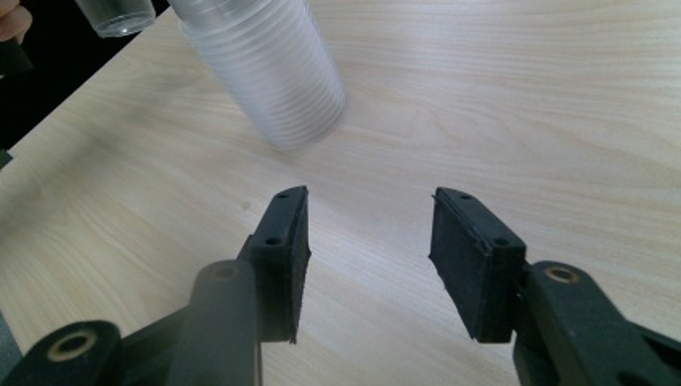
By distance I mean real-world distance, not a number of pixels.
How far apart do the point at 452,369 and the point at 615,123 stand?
0.464ft

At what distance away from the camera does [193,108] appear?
0.324 metres

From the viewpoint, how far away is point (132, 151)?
32.0 cm

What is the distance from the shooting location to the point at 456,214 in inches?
3.40

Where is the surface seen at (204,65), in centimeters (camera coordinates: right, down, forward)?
(-14.3, -13.4, 36.7)

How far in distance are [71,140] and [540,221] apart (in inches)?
17.84

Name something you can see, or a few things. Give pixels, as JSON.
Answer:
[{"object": "single cup", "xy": [116, 15]}]

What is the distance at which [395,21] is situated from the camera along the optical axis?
0.286m

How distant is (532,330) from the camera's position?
0.067m

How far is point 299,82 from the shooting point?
8.13 inches

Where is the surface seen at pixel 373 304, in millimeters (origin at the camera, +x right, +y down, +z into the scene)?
(16, 52, 162)

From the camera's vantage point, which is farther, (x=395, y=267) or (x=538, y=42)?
(x=538, y=42)

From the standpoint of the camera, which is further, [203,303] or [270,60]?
[270,60]

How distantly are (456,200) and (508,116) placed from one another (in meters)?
0.127

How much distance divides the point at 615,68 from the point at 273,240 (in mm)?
212

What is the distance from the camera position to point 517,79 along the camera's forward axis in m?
0.206

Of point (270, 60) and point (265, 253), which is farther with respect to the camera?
point (270, 60)

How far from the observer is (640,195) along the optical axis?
5.80 inches
